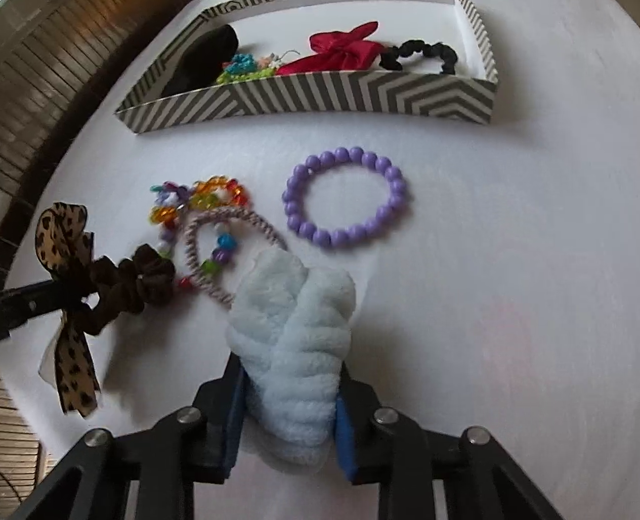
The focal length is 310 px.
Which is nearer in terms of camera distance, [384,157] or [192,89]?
[384,157]

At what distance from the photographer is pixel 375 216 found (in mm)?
159

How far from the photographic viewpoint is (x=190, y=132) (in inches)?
9.34

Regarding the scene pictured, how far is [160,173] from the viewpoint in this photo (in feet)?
0.744

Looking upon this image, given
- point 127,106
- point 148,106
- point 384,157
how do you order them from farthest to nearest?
point 127,106, point 148,106, point 384,157

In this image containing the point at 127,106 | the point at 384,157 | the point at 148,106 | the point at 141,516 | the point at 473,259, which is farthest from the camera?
the point at 127,106

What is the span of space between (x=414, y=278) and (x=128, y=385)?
0.186 m

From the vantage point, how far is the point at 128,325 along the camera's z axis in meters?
0.179

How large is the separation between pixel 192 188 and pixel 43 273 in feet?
0.739

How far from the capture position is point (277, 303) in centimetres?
10.5

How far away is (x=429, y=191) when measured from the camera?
0.535 ft

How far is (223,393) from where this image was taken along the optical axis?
84 mm

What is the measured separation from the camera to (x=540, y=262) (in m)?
0.134

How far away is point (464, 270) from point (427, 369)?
0.051 metres

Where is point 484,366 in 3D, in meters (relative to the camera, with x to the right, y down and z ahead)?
(0.078, 0.048, 0.124)

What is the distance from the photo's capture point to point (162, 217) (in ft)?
0.616

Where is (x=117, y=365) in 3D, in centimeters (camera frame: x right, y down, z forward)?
(-13.6, 7.1, 17.0)

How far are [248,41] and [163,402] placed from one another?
0.361m

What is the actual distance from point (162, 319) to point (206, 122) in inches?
6.66

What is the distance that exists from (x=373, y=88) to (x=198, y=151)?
0.142 metres

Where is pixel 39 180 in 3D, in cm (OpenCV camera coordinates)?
(-47.1, -14.8, 35.6)

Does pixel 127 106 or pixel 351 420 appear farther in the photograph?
pixel 127 106
